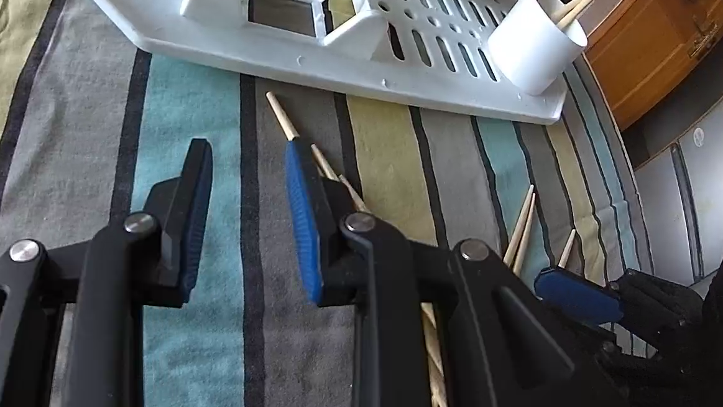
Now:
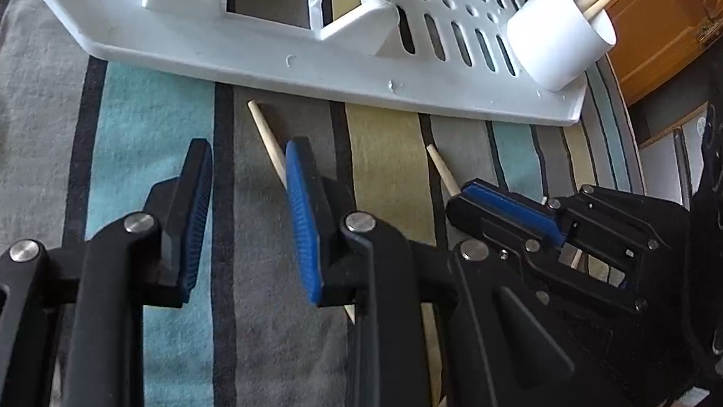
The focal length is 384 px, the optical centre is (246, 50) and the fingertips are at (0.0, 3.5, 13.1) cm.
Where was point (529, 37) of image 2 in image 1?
[508, 47]
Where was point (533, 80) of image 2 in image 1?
[513, 85]
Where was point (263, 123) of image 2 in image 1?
[280, 110]
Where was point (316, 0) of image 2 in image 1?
[319, 16]
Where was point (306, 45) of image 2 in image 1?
[313, 50]
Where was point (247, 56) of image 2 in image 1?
[265, 56]
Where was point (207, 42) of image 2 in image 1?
[232, 44]
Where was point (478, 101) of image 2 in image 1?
[462, 98]
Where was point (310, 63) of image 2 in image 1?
[316, 63]
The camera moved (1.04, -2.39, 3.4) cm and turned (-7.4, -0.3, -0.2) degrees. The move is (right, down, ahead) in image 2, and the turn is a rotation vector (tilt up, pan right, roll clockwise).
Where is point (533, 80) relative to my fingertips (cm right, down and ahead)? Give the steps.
In image 1: (513, 85)
Lens distortion: significant, but it mostly cancels in the depth
Without the rotation = (513, 85) rotated by (7.4, 0.3, 0.2) degrees = (515, 36)
Parallax in y = 36 - 80 = -44 px
Pixels from centre = 36 - 50 = -14 px
Depth = (focal length * move down - pixels from centre * move ahead) / parallax = (384 * (-2.39) - (-14) * 3.4) / (-44) = (-917.76 - (-47.6)) / (-44) = -870.16 / (-44) = 19.8 cm
Right of the camera: about 18.8 cm
Down from the camera: about 2.0 cm
From the fingertips = (right, down, depth) - fingertips = (18.8, 2.0, 19.8) - (0.0, 3.5, 13.1) = (18.8, -1.5, 6.7) cm
Is that point where the fingertips would close? no
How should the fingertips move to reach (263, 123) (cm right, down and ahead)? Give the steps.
In image 1: (280, 110)
Lens distortion: small
Without the rotation = (280, 110) rotated by (7.4, 0.3, 0.2) degrees = (281, 60)
Parallax in y = 60 - 123 = -63 px
Pixels from centre = 60 - 50 = 10 px
Depth = (focal length * move down - pixels from centre * move ahead) / parallax = (384 * (-2.39) - 10 * 3.4) / (-63) = (-917.76 - 34) / (-63) = -951.76 / (-63) = 15.1 cm
Right of the camera = (x - centre x) * depth / focal length = (263 - 246) * 15.1 / 384 = 0.7 cm
Down from the camera = (y - centre y) * depth / focal length = (123 - 50) * 15.1 / 384 = 2.9 cm
From the fingertips = (right, down, depth) - fingertips = (0.7, 2.9, 15.1) - (0.0, 3.5, 13.1) = (0.7, -0.6, 2.0) cm
Is that point where the fingertips would close? no
